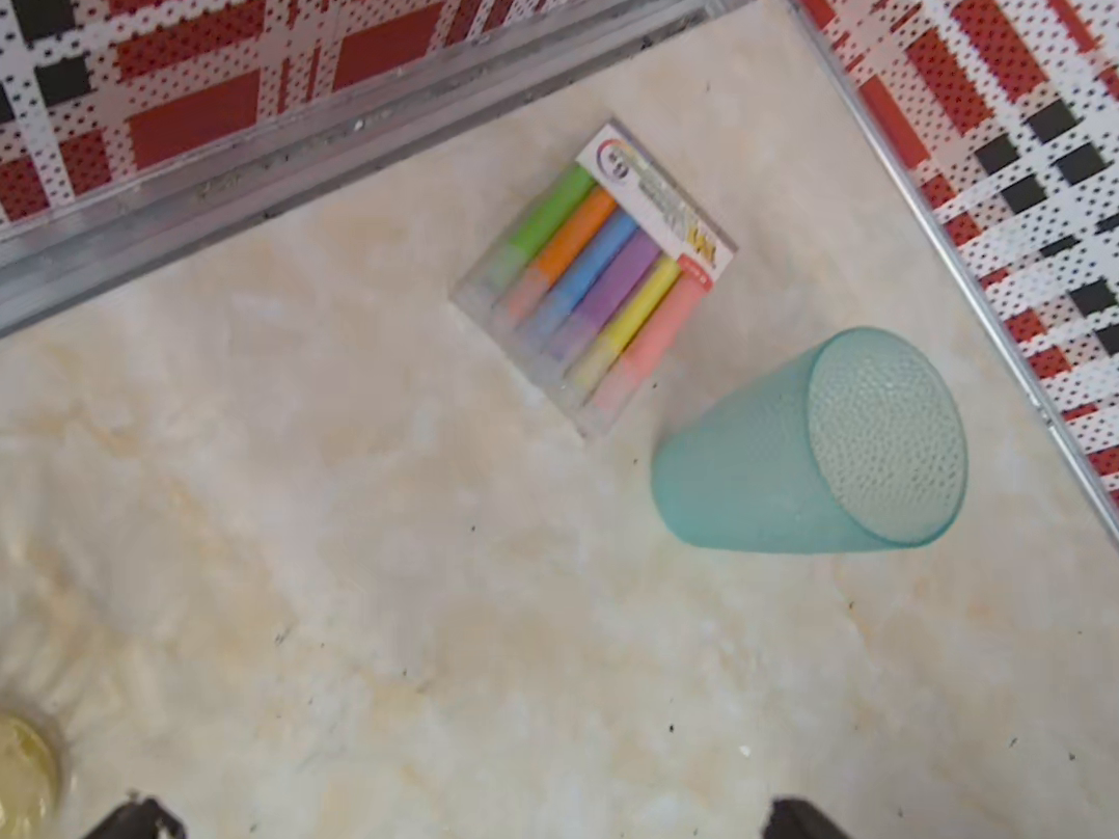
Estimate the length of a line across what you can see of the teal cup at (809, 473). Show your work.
Physical size ≈ 7.1 cm
Edge pixels: (801, 355), (815, 551)
Apparent size = √((815 - 801)² + (551 - 355)²) = 196 px
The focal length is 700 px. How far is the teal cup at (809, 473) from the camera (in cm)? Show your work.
Distance = focal length · physical size / apparent size = 700 · 7.1 / 196 = 25.4 cm
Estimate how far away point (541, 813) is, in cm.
30.6
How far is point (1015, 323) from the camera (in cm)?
50.7
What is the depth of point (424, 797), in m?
0.29
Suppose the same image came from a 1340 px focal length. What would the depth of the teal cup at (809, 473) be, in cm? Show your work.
Distance = focal length · physical size / apparent size = 1340 · 7.1 / 196 = 48.5 cm
